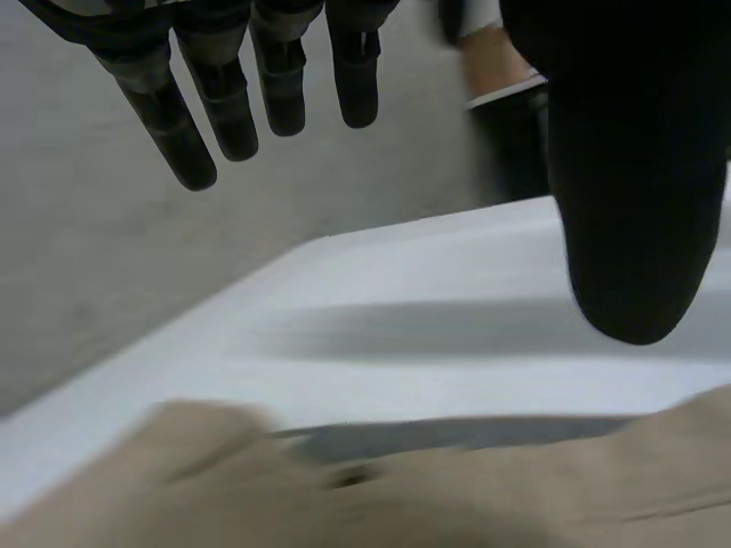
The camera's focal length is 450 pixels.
Depth-wise, of the spot at pixel 138,222 and the spot at pixel 66,389, the nearer is the spot at pixel 66,389.
From the lens, the spot at pixel 70,248 is about 60 cm away.
From where the picture was taken, the spot at pixel 86,303 is about 61 cm away.
In this image, the depth of the spot at pixel 38,133 is roughly 58 cm.
The spot at pixel 107,353 has a depth from the camera of 62 cm.
